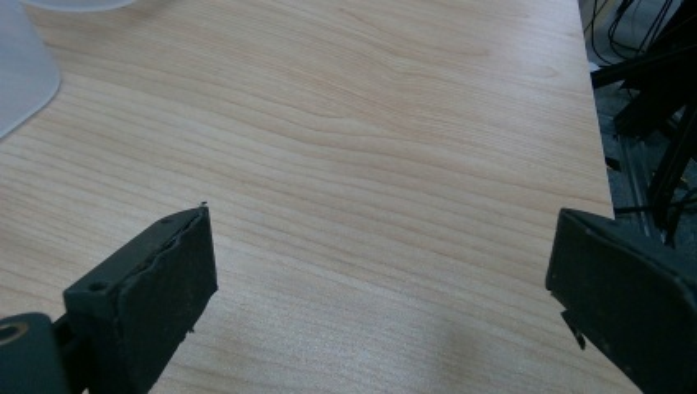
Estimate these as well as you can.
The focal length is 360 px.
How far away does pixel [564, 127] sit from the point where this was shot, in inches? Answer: 7.4in
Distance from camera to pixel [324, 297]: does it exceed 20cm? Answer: no
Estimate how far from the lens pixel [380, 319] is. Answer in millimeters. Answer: 119mm
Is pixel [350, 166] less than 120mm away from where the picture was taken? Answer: no
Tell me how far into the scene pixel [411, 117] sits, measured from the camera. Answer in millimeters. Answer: 179mm
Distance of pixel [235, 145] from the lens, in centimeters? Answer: 15.5cm
